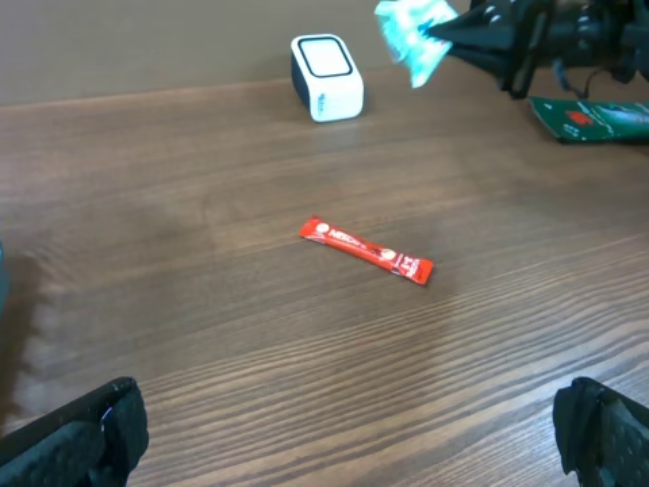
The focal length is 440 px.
Query: Let me know the depth of the point at (72, 261).
1. 18.5in 2. 89.0in 3. 40.6in 4. 195.1in
Result: 1
Query: I want to know how far the point at (3, 183) is from the camera.
1. 21.4in 2. 40.9in 3. 11.3in 4. 77.9in
Result: 1
Query: Tell me the distance from the viewpoint to the point at (175, 406).
1. 10.2in 2. 14.7in
Result: 2
Query: Range to the point at (77, 46)?
1. 223.0in 2. 25.1in 3. 51.9in 4. 107.6in
Result: 2
Query: What is the depth value of the point at (148, 332)?
1. 25.5in 2. 6.9in 3. 16.4in 4. 10.6in
Result: 3
Query: From the viewpoint of this shot, is the point at (572, 223) under 10in away?
1. No 2. Yes
Result: 1
Query: The point at (65, 122) is less than 40in from camera, true?
1. Yes 2. No
Result: 1
